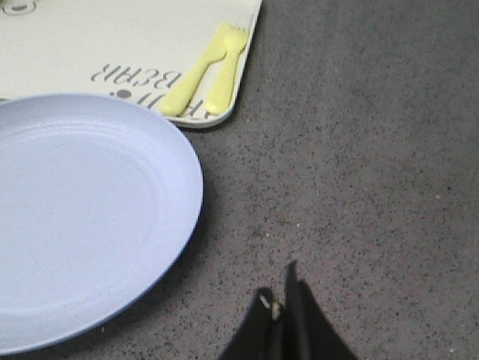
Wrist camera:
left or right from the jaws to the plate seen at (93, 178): left
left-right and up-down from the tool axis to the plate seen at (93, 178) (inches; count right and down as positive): (-5.9, 1.7)
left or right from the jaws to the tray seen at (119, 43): left
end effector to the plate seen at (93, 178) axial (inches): 9.7
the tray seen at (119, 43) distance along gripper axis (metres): 0.402
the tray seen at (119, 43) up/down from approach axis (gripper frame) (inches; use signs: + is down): -2.2
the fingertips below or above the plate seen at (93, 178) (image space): below
